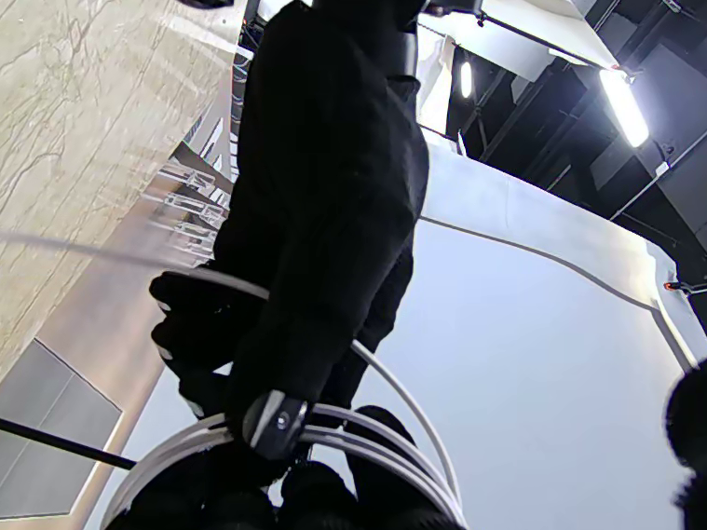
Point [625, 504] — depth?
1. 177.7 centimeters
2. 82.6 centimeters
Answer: 2
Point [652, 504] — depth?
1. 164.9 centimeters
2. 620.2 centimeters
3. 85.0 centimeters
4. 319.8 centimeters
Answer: 3
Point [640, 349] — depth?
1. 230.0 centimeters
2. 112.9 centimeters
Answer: 2
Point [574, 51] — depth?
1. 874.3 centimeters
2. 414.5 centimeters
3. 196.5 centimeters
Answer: 3
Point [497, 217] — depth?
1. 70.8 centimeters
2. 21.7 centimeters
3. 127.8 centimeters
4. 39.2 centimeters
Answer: 3
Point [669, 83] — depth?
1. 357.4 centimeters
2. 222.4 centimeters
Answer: 1
